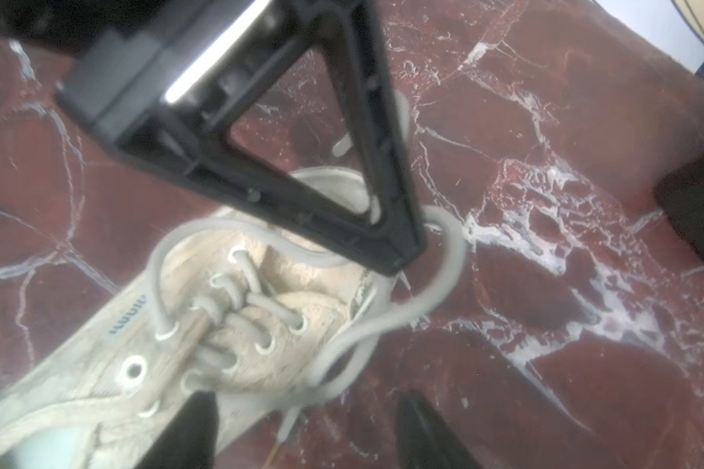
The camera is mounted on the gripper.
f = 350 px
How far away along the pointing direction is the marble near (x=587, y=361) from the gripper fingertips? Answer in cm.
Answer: Roughly 8.9cm.
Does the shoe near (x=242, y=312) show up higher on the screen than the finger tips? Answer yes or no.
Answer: Yes.
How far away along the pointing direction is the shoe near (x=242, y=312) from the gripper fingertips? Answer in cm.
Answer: Roughly 5.1cm.
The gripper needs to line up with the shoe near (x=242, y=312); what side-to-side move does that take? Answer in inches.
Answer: Left by 1.1in.
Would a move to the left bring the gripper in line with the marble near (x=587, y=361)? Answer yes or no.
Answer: No.
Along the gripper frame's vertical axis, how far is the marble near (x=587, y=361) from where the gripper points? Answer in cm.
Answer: Down by 8.3cm.
